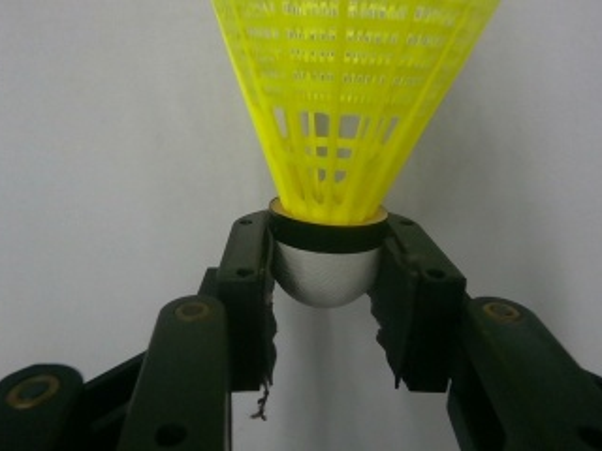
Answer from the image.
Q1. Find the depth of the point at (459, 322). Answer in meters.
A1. 0.071 m.

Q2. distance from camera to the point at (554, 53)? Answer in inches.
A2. 5.5 in.

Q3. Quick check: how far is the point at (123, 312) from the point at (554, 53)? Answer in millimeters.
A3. 169 mm.

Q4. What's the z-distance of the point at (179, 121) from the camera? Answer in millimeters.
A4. 134 mm.

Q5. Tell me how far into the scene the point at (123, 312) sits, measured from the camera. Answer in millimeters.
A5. 134 mm.

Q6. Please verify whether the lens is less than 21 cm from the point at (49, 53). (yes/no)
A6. Yes.

